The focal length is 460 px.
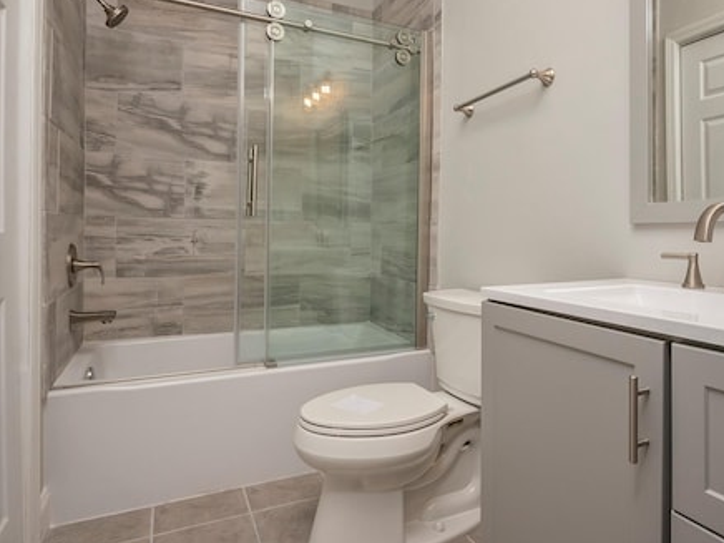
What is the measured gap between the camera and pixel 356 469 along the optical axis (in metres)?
1.31

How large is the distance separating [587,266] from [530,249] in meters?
0.25

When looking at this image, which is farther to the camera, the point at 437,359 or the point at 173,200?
the point at 173,200

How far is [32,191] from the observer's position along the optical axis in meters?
1.38

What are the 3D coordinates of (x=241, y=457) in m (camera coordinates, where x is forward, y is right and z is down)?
(1.87, -0.44, 0.69)

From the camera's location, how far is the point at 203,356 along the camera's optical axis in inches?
101

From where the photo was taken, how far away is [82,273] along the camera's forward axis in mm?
2346

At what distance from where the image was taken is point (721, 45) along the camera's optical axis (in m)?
0.99

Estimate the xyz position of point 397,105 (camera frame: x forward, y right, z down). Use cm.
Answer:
(218, 18, -81)

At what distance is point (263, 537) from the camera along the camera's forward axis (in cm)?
157

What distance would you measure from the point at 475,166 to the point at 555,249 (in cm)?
56

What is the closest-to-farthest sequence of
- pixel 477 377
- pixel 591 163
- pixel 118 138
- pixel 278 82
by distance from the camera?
pixel 591 163
pixel 477 377
pixel 278 82
pixel 118 138

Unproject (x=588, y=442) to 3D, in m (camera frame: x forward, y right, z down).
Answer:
(0.79, 0.39, 0.29)

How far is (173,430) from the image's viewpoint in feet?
5.84

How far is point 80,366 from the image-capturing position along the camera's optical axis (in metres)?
2.06

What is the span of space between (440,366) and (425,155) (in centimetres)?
101

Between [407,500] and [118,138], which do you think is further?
[118,138]

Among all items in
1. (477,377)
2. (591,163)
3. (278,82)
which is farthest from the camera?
(278,82)

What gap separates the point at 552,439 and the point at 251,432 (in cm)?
130

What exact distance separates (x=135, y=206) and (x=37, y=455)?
131cm

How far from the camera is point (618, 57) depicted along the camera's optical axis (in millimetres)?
1205

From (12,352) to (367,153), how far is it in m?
1.51

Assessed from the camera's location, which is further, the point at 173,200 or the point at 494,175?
the point at 173,200
